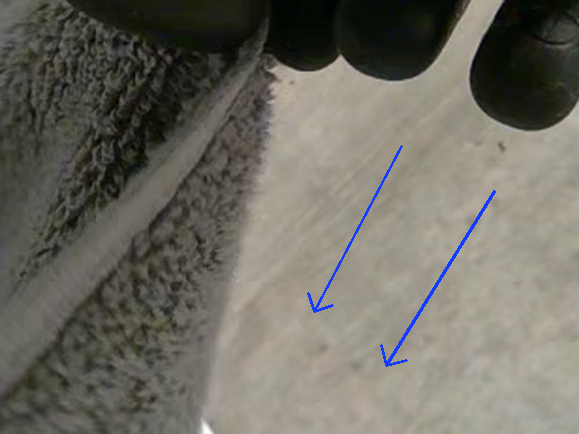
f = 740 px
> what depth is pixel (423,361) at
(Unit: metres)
0.745 m
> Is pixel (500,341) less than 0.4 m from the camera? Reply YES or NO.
NO
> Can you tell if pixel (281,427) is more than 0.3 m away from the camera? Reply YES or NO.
YES
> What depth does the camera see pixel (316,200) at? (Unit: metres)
0.799 m
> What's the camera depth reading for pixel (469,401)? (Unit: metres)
0.727 m
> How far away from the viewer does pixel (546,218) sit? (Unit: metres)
0.711 m
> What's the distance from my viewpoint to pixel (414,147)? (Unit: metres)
0.764 m
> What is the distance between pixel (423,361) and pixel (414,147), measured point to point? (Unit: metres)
0.213 m
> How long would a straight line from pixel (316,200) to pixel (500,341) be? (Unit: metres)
0.232 m
